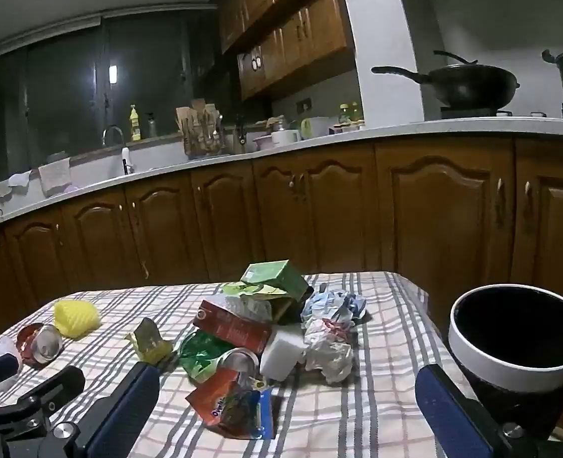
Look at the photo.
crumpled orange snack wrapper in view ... 1
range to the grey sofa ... Grey sofa not visible
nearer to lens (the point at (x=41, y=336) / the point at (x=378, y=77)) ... The point at (x=41, y=336)
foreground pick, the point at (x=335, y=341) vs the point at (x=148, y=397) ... The point at (x=148, y=397)
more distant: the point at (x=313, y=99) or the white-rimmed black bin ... The point at (x=313, y=99)
